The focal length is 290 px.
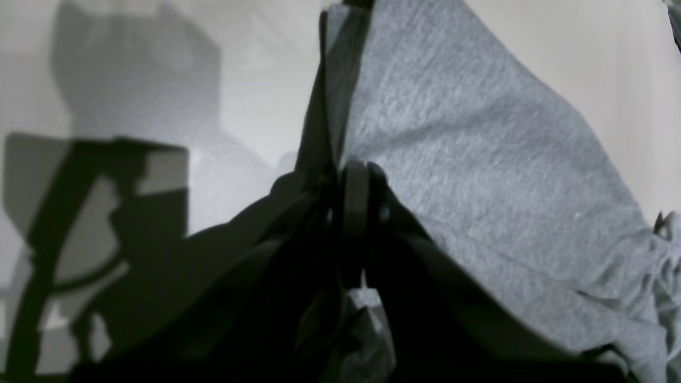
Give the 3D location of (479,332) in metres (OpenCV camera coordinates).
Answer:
(0.025, 0.025, 0.053)

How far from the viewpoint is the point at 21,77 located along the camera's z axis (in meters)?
0.09

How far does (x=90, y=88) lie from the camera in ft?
0.30

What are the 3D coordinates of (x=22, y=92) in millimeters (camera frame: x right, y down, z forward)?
(-99, -31, 86)

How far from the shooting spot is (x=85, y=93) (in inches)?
3.64

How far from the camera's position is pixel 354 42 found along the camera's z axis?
0.380 feet

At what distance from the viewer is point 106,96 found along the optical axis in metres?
0.10

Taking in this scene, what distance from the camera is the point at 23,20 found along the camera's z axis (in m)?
0.08

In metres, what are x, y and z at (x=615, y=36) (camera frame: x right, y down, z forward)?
(0.203, -0.119, 0.213)

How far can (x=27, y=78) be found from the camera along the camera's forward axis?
86mm

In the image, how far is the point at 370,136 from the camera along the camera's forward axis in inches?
4.87

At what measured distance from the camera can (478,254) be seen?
0.16 metres
